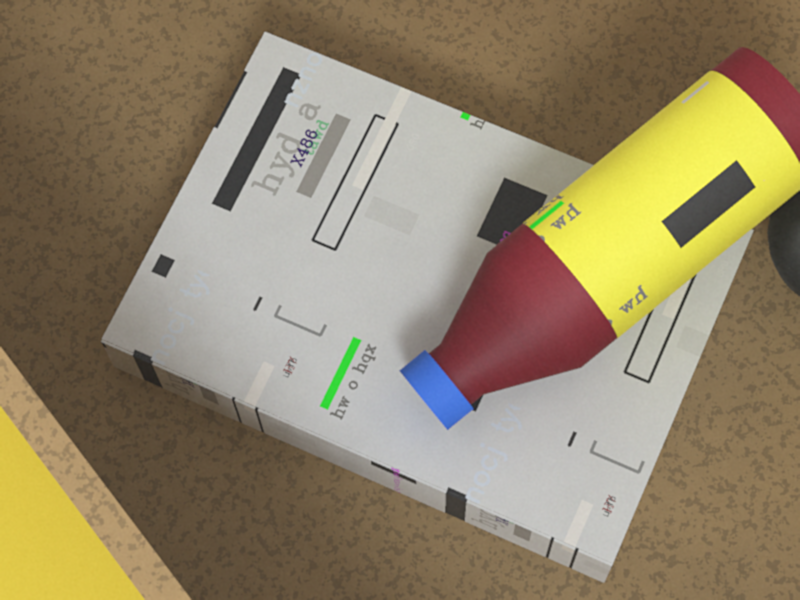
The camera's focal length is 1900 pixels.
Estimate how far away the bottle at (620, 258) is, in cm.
72.7
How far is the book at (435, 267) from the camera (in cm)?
79.8
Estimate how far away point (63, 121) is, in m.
0.84
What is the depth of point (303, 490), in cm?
78.3
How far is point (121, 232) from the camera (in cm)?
82.2
